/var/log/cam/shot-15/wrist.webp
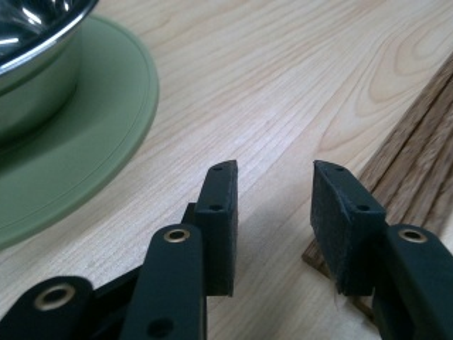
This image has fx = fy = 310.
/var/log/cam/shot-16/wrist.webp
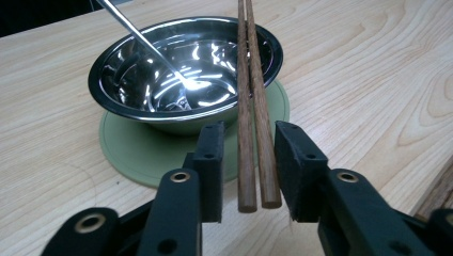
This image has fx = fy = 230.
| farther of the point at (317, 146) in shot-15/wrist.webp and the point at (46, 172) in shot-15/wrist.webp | point at (317, 146) in shot-15/wrist.webp |
